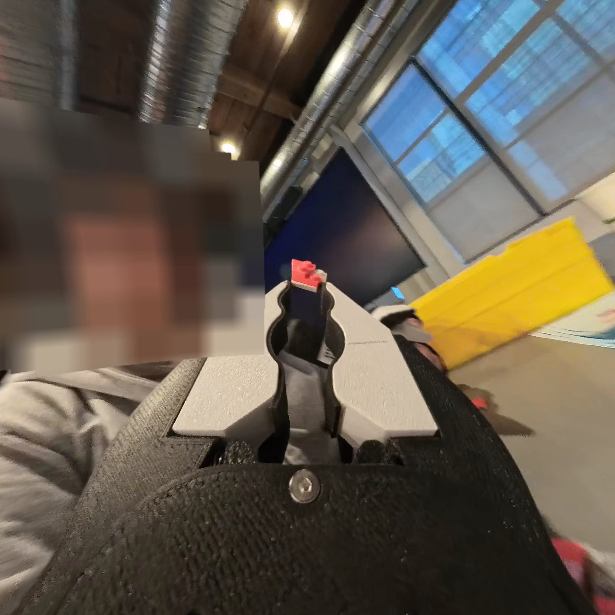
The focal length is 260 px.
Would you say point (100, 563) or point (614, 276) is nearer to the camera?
point (100, 563)

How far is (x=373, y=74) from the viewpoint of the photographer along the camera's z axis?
2753 mm

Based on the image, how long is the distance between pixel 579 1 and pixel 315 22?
1.99 metres

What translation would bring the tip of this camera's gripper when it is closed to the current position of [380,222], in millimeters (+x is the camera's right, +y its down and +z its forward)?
(461, -520, 1471)

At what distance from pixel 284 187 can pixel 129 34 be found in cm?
173.1

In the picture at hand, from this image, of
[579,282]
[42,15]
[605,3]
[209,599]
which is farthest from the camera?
[605,3]

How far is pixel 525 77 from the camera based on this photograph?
2.15 metres

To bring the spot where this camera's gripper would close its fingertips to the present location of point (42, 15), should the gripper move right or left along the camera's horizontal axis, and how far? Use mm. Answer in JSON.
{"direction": "left", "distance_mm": 1360}

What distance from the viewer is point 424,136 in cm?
267.3

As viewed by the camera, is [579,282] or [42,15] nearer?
[579,282]

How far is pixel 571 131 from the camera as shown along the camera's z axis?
206.6 centimetres

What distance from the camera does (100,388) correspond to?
0.904 feet

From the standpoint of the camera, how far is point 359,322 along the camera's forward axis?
101 mm

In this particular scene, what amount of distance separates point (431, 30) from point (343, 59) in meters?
0.98

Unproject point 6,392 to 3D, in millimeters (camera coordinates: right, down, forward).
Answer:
(-295, 83, 254)

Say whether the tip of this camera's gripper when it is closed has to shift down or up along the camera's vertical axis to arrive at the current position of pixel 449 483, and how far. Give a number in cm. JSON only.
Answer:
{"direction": "down", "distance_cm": 5.0}

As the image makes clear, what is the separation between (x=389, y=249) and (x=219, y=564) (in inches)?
67.96

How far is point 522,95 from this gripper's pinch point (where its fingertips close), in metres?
3.26

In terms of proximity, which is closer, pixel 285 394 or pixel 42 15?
pixel 285 394

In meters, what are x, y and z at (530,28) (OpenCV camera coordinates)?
(1.787, -2.235, 2.063)

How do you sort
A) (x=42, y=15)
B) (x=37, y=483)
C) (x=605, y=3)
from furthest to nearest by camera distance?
(x=605, y=3) > (x=42, y=15) > (x=37, y=483)

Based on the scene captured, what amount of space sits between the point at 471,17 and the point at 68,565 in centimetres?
369.2

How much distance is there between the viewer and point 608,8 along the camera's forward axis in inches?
71.85

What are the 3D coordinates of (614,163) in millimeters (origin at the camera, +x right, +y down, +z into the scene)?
(2342, -1097, 1971)

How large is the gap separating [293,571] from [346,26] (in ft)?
11.58

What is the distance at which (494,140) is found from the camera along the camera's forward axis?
2.36 metres

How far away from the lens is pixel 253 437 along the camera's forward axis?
6.9 centimetres
